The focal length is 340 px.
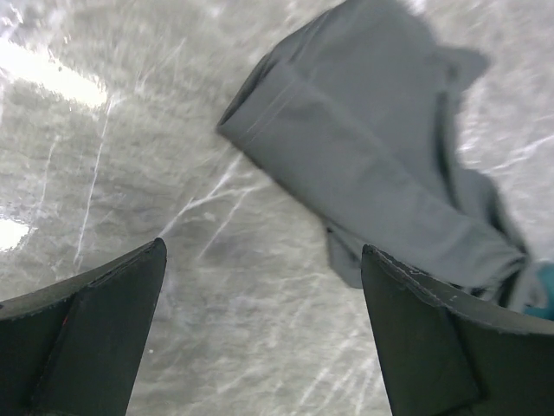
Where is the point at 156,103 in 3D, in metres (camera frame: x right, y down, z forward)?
(-0.072, -0.064, 0.202)

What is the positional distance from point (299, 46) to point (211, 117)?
0.254 feet

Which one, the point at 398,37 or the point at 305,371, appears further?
the point at 305,371

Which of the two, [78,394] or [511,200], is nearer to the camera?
[78,394]

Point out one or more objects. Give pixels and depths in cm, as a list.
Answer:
- shirt [389,173]: 26.8 cm

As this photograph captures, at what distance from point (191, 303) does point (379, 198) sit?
0.534 ft

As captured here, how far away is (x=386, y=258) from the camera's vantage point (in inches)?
4.80

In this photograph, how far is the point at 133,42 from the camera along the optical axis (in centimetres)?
19.1

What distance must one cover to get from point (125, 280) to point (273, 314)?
0.180 metres

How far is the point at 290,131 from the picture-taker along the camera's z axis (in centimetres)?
22.7

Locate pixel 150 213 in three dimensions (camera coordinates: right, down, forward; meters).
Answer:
(-0.078, 0.002, 0.211)

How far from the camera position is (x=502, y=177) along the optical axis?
0.410 m

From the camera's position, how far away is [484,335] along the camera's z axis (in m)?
0.061

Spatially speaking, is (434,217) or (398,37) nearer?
(398,37)

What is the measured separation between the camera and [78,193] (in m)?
0.190

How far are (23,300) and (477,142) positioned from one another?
417 mm

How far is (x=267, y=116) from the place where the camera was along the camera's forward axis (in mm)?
220

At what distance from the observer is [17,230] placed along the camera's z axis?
0.587 feet
